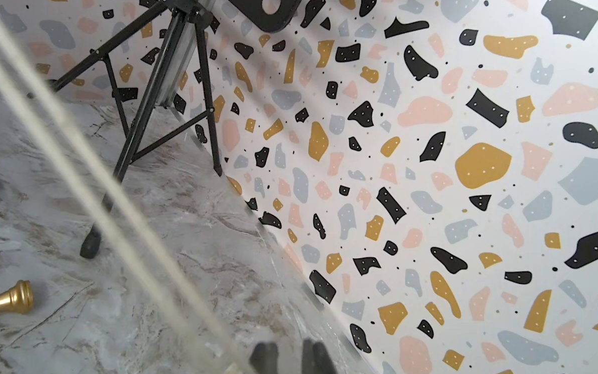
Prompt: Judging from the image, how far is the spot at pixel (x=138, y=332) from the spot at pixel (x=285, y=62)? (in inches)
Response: 17.7 inches

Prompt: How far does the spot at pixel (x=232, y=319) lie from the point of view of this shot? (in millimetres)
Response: 465 millimetres

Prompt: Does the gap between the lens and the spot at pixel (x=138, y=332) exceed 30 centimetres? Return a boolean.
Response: True

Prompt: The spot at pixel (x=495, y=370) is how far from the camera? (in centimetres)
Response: 47.4 centimetres

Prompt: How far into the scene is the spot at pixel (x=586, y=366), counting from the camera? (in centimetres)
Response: 42.0 centimetres

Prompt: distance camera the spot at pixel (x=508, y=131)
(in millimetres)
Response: 437 millimetres

